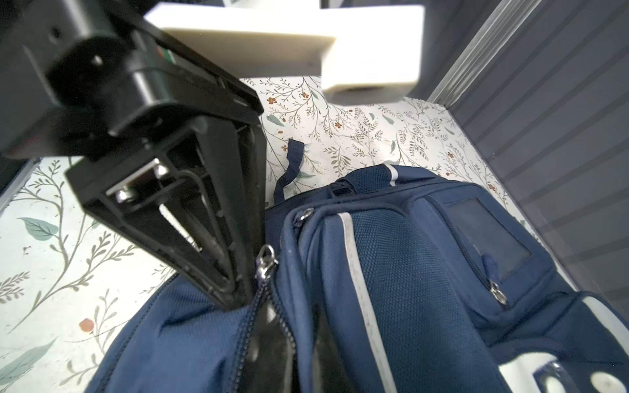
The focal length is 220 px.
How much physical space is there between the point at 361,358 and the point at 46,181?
1.030 ft

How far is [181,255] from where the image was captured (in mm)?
100

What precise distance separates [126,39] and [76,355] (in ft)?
0.698

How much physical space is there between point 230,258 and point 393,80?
0.094 metres

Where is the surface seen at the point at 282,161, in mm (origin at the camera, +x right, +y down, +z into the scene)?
(-31, -39, 319)

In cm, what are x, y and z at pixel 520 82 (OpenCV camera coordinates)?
(45.5, -21.3, 46.4)

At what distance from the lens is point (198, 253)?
0.107 metres

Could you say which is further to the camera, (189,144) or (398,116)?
(398,116)

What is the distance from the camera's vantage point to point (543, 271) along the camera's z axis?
24.5 centimetres

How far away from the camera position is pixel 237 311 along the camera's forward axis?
0.106 meters

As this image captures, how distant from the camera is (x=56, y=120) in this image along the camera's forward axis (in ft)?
0.208

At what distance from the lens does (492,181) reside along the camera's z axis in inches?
17.47

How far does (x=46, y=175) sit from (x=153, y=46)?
0.263m

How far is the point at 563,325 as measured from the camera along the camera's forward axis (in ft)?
0.692

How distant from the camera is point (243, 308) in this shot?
10.6 centimetres

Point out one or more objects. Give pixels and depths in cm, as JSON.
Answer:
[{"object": "zip", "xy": [265, 265], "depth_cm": 10.3}]

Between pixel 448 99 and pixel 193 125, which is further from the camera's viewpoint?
pixel 448 99

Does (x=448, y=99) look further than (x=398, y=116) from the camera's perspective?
Yes
